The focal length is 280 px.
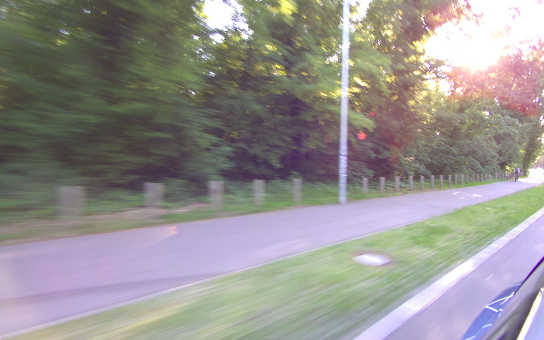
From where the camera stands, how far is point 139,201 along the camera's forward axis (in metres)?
7.72

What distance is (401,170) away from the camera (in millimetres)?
20067

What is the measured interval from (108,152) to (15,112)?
328cm

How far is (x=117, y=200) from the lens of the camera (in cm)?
789

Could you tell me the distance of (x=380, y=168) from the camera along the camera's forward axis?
18124mm

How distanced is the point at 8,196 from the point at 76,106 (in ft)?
8.14

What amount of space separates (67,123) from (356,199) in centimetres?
1004

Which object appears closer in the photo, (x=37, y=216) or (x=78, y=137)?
(x=37, y=216)

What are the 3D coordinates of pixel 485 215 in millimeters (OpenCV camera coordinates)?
(6659, 1439, 8627)

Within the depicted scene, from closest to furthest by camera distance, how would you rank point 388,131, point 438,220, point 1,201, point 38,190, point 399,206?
1. point 1,201
2. point 38,190
3. point 438,220
4. point 399,206
5. point 388,131

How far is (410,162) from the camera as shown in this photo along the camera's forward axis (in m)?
19.3

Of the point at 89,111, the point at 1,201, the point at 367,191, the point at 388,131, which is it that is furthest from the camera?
the point at 388,131

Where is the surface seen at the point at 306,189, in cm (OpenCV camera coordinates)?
(164, 95, 1209)

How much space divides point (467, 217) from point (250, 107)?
834cm

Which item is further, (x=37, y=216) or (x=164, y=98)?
(x=164, y=98)

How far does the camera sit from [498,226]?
7234 millimetres

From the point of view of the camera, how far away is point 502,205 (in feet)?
35.5

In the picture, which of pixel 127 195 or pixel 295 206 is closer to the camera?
pixel 127 195

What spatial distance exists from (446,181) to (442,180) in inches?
42.1

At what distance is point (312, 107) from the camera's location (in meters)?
11.9

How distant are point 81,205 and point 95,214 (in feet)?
1.63

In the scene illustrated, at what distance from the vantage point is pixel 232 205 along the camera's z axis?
8448 mm

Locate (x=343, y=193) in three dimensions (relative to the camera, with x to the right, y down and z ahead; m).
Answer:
(3.45, 1.16, 12.89)
